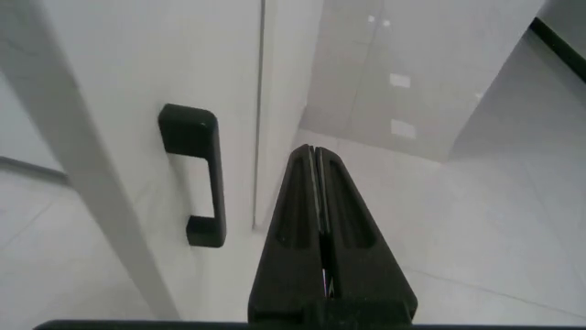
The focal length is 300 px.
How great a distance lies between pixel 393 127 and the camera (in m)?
1.180

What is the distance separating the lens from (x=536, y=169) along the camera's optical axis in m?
1.333

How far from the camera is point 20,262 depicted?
0.771 metres

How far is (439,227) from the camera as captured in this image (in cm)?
101.5

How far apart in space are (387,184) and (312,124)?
38.9 cm

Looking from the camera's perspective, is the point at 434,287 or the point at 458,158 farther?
the point at 458,158

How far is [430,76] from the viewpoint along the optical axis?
101.5 centimetres

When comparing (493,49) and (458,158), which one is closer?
(493,49)

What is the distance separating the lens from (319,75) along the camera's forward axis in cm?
110.6

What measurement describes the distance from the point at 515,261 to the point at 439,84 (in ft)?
2.067

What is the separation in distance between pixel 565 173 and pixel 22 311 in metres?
2.007

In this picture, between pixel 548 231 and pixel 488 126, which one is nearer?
pixel 548 231

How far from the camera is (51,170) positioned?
815 mm

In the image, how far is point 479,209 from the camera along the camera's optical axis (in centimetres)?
110.1

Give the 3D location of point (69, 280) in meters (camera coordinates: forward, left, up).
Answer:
(0.749, 0.560, -0.290)

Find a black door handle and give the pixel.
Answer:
(217, 179)

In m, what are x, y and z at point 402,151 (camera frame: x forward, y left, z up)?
(1.242, -0.469, 0.057)

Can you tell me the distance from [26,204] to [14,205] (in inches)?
1.21
